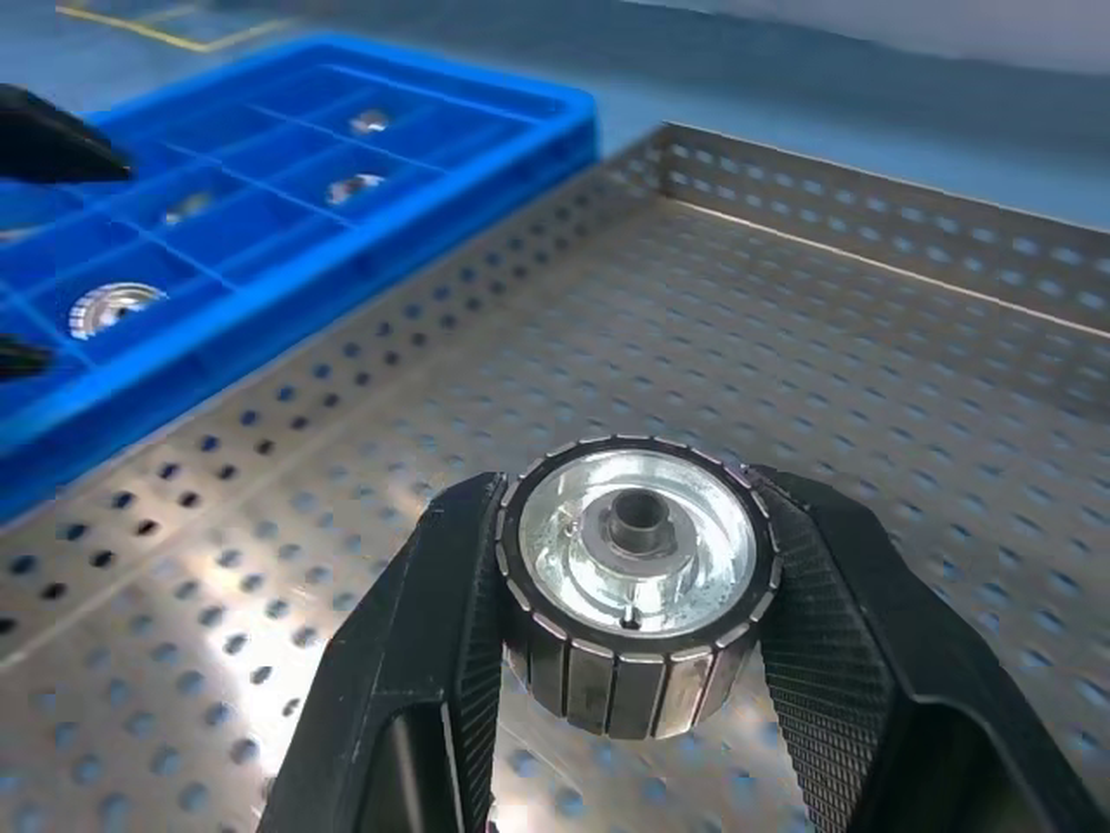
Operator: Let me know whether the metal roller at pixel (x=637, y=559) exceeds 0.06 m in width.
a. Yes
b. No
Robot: b
